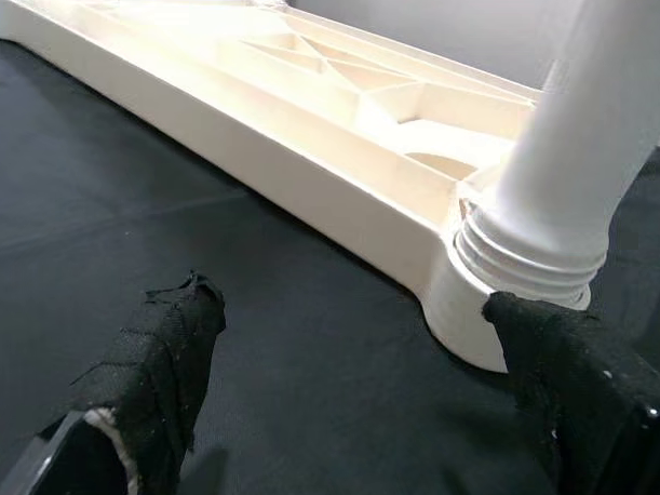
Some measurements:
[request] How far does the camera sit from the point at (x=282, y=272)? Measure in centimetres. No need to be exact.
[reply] About 20 cm
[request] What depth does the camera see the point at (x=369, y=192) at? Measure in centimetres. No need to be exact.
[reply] About 19 cm
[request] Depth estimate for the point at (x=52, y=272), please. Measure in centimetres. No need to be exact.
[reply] About 18 cm
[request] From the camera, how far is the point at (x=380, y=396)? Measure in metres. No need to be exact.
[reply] About 0.15 m
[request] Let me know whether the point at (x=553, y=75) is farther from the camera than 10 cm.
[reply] Yes
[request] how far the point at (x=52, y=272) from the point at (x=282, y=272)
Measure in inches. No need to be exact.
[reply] About 4 in
